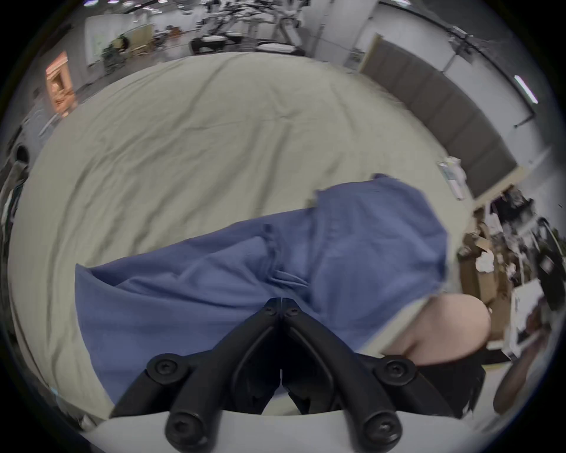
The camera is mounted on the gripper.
Q1. If I'm looking through this camera, how far away is point [341, 175] in cm? Leave out the unit.
A1. 22.2

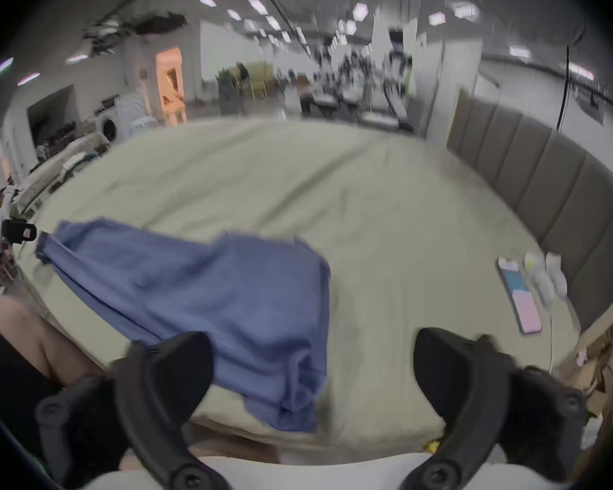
Q2. If I'm looking through this camera, how far away is point [448, 122] in cm? Leave out the unit.
A2. 186.2

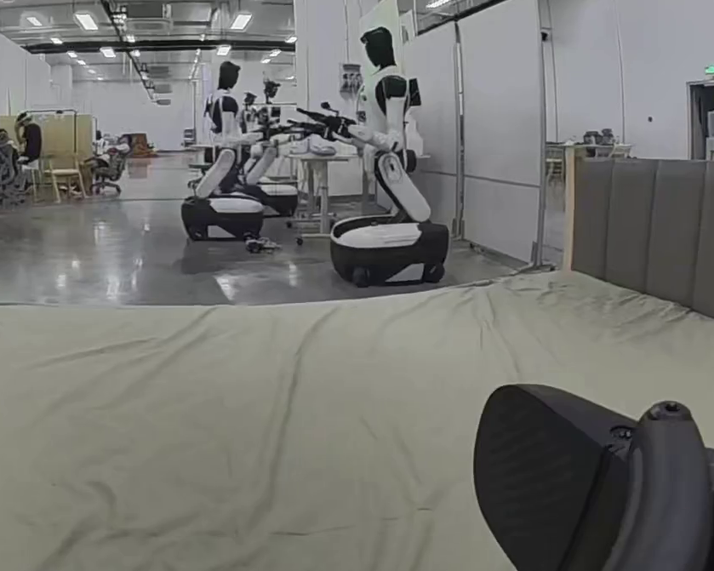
Q3. If I'm looking through this camera, how far away is point [405, 105] in cm? Leave out the unit.
A3. 271.7

